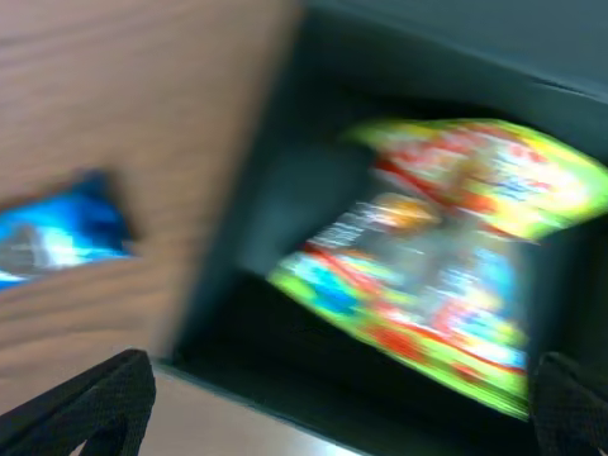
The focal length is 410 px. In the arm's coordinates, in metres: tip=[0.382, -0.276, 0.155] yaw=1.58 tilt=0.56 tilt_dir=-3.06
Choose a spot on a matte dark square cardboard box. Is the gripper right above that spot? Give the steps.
Matte dark square cardboard box: at (579, 80)
Where the gripper would land: (347, 317)
Offset right in the picture ≈ 0.100 m
Offset up in the picture ≈ 0.106 m
Picture right, in the arm's axes = (cos(yaw), sin(yaw)) = (cos(1.58), sin(1.58)) = (-0.009, 1.000)
Picture up, in the arm's axes = (-sin(yaw), cos(yaw)) = (-1.000, -0.009)
Move = offset right * picture right + offset up * picture up = 0.100 * (-0.009, 1.000) + 0.106 * (-1.000, -0.009) = (-0.107, 0.099) m
New position = tip + move = (0.382, -0.276) + (-0.107, 0.099) = (0.275, -0.177) m
Length of the move = sqrt((-0.107)^2 + 0.099^2) = 0.146 m
Lined up (within 0.02 m)? 0.146 >= 0.02, so no
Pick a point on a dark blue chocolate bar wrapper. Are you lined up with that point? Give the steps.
Dark blue chocolate bar wrapper: at (63, 232)
Where the gripper would land: (347, 317)
Offset right in the picture ≈ -0.161 m
Offset up in the picture ≈ 0.044 m
Picture right, in the arm's axes = (cos(yaw), sin(yaw)) = (cos(1.58), sin(1.58)) = (-0.009, 1.000)
Picture up, in the arm's axes = (-sin(yaw), cos(yaw)) = (-1.000, -0.009)
Move = offset right * picture right + offset up * picture up = -0.161 * (-0.009, 1.000) + 0.044 * (-1.000, -0.009) = (-0.043, -0.161) m
New position = tip + move = (0.382, -0.276) + (-0.043, -0.161) = (0.339, -0.437) m
Length of the move = sqrt((-0.043)^2 + (-0.161)^2) = 0.167 m
Lined up (within 0.02 m)? 0.167 >= 0.02, so no
